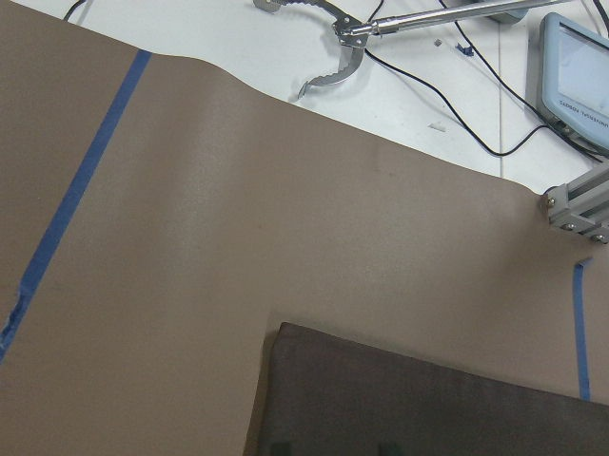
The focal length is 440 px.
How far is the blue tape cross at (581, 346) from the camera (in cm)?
38.3
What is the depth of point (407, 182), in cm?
37.1
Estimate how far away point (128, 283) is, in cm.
27.5
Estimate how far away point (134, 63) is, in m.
0.336
